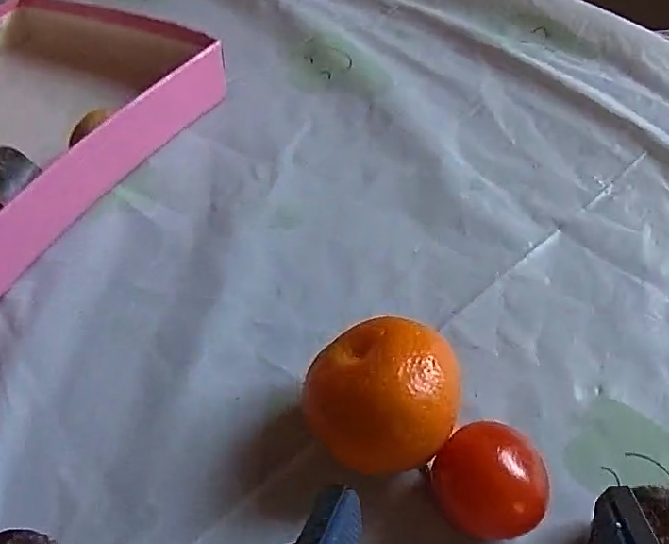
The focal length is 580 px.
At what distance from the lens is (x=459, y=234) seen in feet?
0.669

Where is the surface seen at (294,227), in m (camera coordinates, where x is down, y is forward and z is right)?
(-0.016, 0.208, -0.014)

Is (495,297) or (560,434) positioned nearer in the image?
(560,434)

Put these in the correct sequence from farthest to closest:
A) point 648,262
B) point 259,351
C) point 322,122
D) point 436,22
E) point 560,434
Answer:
point 436,22 → point 322,122 → point 648,262 → point 259,351 → point 560,434

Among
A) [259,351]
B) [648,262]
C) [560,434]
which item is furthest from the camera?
[648,262]

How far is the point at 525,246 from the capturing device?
200mm

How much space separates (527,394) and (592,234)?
7.7 cm

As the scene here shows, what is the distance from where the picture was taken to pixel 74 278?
0.638ft

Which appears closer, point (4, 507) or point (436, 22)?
point (4, 507)

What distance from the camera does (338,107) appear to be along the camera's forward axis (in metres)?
0.255

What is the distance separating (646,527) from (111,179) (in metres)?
0.215

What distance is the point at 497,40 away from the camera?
29.5cm

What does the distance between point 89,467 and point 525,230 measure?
16.7 cm

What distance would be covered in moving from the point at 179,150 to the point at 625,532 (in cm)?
21.7

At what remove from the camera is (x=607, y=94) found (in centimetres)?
26.5

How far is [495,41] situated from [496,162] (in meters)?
0.107

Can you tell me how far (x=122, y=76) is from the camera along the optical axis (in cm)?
27.2

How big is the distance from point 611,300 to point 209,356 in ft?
0.444

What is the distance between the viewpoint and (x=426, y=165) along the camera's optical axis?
22.8cm

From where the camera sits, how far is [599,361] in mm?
168

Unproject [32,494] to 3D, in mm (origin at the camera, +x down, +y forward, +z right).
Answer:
(58, 143, -91)

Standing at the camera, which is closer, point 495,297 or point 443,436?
point 443,436

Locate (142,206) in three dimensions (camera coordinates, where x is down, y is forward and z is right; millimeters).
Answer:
(-26, 218, -75)
